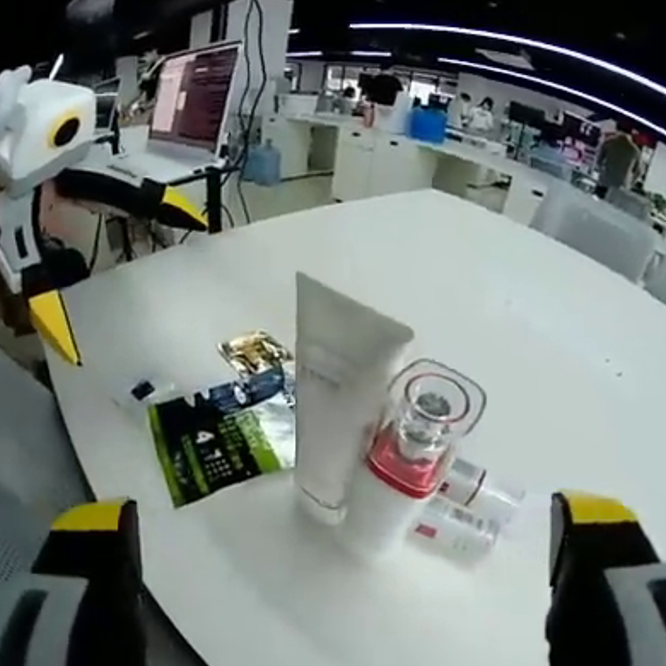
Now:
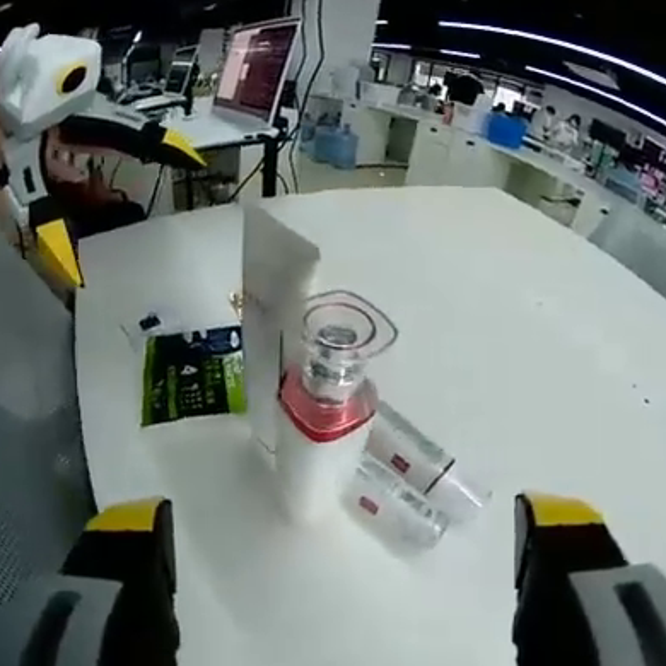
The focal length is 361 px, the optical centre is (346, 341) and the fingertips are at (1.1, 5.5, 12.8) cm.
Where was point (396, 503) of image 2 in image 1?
[450, 523]
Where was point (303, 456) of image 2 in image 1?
[388, 510]
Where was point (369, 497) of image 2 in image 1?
[426, 524]
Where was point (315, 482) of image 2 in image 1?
[396, 528]
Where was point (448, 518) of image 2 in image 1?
[497, 525]
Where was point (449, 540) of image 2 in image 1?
[502, 544]
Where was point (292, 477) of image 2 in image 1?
[366, 527]
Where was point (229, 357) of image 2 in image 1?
[242, 415]
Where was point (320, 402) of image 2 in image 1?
[413, 463]
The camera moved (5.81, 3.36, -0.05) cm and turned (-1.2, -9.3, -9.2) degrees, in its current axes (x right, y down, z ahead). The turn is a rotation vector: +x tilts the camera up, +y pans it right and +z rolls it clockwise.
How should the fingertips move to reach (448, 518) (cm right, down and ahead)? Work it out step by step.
Same point in image 1: (497, 525)
Lens distortion: too large to triangulate
Depth by eye ≈ 22.2 cm
Right of the camera ≈ 7.1 cm
Down from the camera ≈ 12.3 cm
From the fingertips = (right, down, depth) - fingertips = (7.1, 12.3, 22.2) - (1.1, 5.5, 12.8) = (6.0, 6.8, 9.4) cm
Is that point where the fingertips would close? no
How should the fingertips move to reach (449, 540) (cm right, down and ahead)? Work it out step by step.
Same point in image 1: (502, 544)
Lens distortion: too large to triangulate
Depth by eye ≈ 22.7 cm
Right of the camera ≈ 7.6 cm
Down from the camera ≈ 14.6 cm
From the fingertips = (right, down, depth) - fingertips = (7.6, 14.6, 22.7) - (1.1, 5.5, 12.8) = (6.5, 9.1, 9.9) cm
Is that point where the fingertips would close? no
